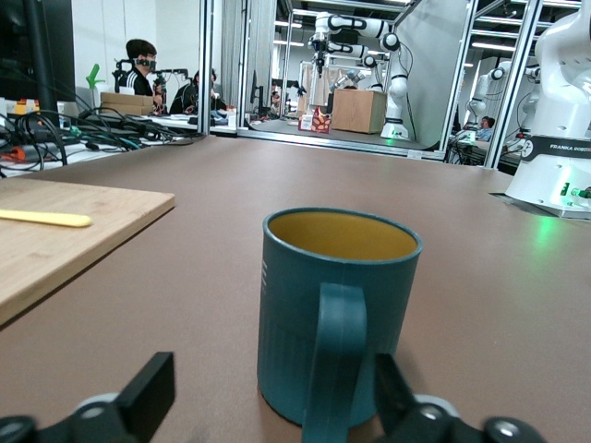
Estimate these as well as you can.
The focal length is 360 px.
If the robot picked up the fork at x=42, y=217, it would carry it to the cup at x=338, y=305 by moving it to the right in the frame.
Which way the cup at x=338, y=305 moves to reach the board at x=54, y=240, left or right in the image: left.
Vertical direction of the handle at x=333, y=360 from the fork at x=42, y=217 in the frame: down
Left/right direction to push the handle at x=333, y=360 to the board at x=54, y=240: left.
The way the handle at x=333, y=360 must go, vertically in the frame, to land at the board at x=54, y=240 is up.
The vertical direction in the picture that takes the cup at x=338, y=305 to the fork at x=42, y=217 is up.
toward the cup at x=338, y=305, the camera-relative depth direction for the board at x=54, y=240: closer
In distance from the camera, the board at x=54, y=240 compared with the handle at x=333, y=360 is farther.
